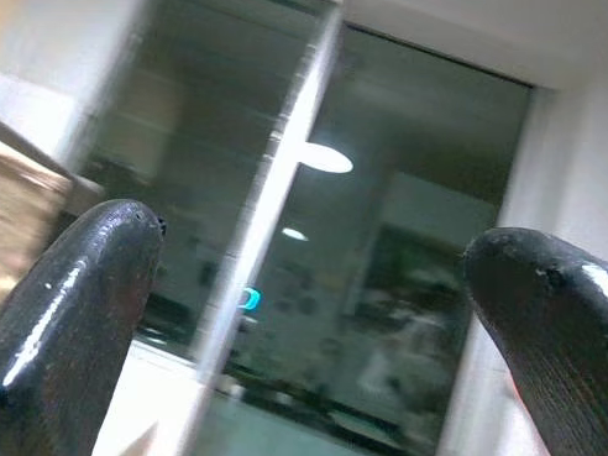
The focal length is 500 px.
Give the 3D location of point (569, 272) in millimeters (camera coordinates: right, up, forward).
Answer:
(38, -6, 74)

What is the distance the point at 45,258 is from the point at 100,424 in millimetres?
27

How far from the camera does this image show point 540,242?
8.4cm

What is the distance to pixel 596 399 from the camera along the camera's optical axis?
0.070 metres

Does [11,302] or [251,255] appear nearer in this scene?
[11,302]

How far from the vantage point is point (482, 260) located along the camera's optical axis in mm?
97

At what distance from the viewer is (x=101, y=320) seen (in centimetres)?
7.2

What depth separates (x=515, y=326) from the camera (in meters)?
0.087

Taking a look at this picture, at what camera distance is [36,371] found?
0.184ft

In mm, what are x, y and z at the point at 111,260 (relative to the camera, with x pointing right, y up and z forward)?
(-30, -5, 77)

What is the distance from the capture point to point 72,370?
63 mm

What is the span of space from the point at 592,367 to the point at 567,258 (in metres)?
0.016

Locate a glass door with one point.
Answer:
(375, 274)

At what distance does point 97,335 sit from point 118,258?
0.014 meters

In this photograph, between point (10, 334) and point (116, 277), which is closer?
point (10, 334)

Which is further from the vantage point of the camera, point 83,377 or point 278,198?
point 278,198

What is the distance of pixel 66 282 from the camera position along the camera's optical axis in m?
0.065
